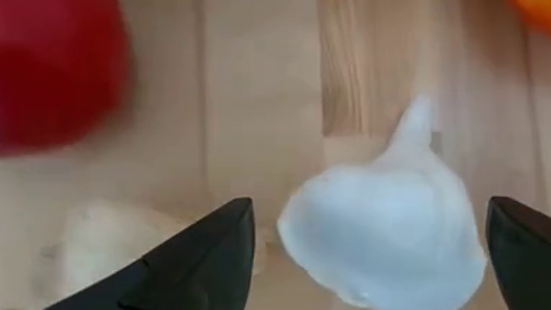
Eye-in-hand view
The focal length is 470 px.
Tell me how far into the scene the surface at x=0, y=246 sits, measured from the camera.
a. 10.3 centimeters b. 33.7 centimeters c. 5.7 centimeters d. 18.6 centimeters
d. 18.6 centimeters
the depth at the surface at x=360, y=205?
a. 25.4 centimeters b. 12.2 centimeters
b. 12.2 centimeters
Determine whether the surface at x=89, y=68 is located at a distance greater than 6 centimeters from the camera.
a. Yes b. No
a. Yes
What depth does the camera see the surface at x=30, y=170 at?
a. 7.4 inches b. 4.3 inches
a. 7.4 inches
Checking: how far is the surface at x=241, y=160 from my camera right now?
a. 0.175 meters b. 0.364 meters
a. 0.175 meters
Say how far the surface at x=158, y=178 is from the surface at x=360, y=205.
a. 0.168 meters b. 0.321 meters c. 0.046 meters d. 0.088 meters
d. 0.088 meters
